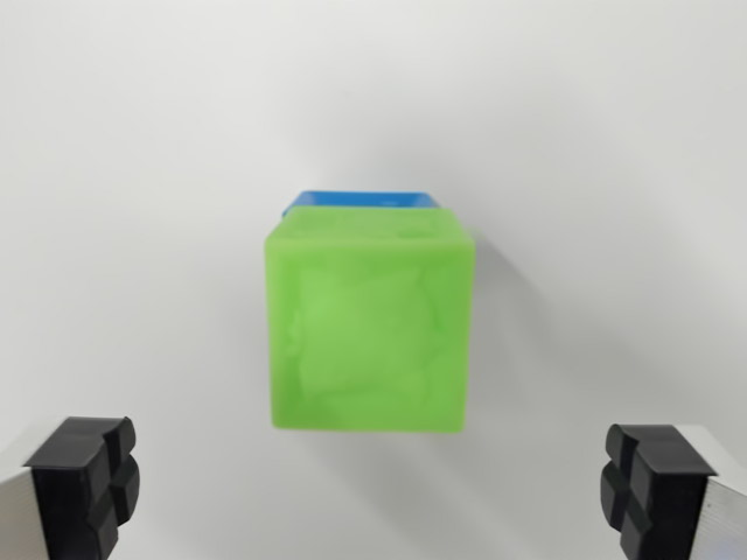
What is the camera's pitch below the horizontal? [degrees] around 74 deg
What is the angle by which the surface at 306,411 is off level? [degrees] around 4 deg
